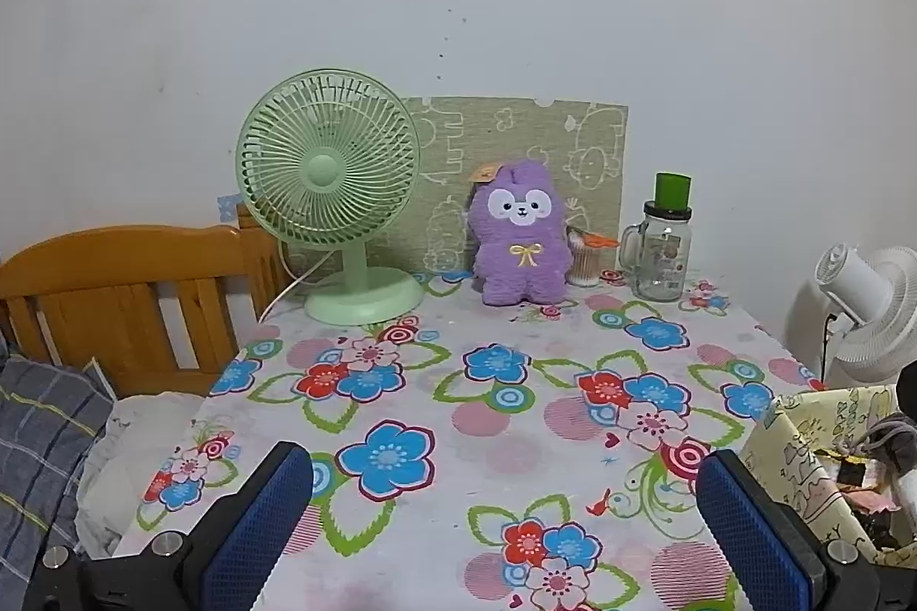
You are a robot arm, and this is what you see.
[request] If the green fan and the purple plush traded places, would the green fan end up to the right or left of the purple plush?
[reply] Right.
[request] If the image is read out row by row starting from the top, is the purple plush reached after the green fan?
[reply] Yes.
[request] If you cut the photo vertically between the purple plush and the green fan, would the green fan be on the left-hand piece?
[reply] Yes.
